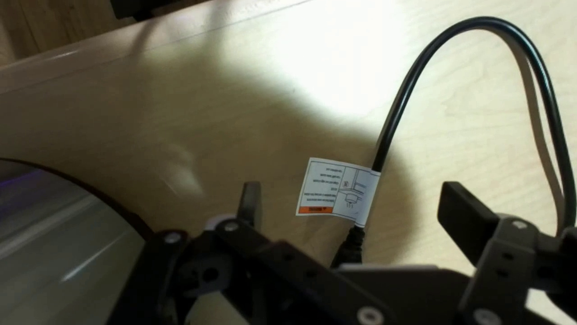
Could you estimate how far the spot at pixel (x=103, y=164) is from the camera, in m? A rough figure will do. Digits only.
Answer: 0.27
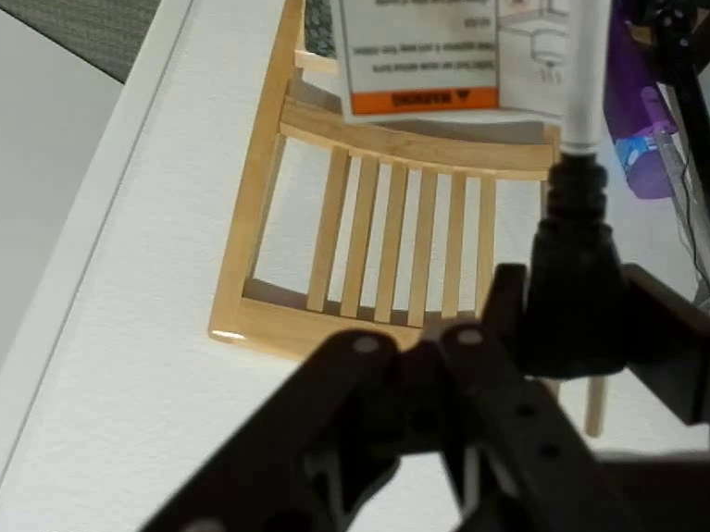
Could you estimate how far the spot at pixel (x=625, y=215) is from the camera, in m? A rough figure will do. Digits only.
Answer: 1.15
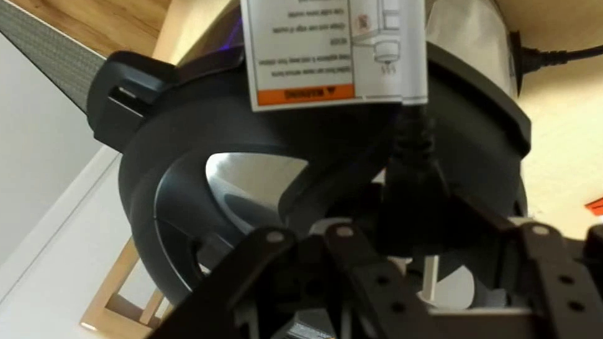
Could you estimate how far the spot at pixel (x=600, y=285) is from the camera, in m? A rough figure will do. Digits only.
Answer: 0.11
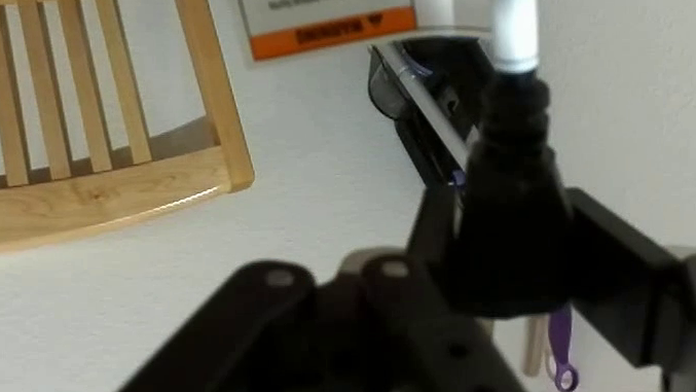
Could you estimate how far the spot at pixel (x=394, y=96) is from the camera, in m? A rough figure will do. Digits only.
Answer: 1.13
